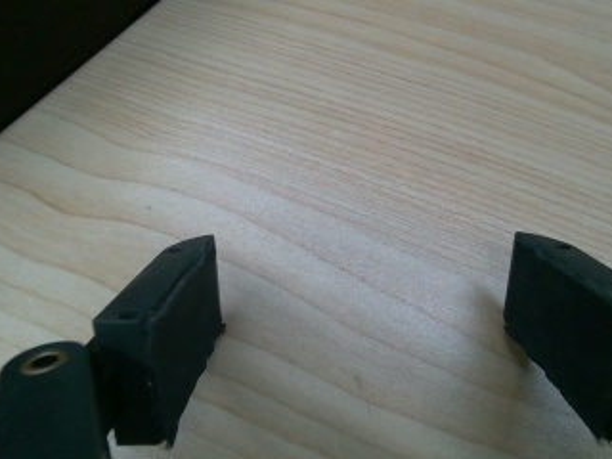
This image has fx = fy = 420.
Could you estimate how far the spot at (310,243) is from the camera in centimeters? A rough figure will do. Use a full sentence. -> From the viewpoint of this photo, the spot at (310,243) is 12 cm away.
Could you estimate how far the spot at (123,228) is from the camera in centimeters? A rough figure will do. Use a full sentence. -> From the viewpoint of this photo, the spot at (123,228) is 12 cm away.
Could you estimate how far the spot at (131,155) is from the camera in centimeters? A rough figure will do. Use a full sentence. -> From the viewpoint of this photo, the spot at (131,155) is 13 cm away.
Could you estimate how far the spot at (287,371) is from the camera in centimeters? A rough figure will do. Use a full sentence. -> From the viewpoint of this photo, the spot at (287,371) is 10 cm away.
